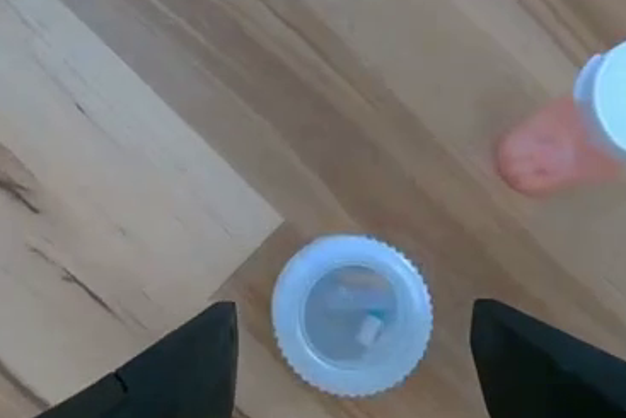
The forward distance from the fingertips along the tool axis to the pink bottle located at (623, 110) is 18 mm.
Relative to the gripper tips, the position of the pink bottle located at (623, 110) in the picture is higher.
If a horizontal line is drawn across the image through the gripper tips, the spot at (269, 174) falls above it.
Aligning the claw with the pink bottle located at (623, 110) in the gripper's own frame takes 53 mm to the right and 39 mm up.
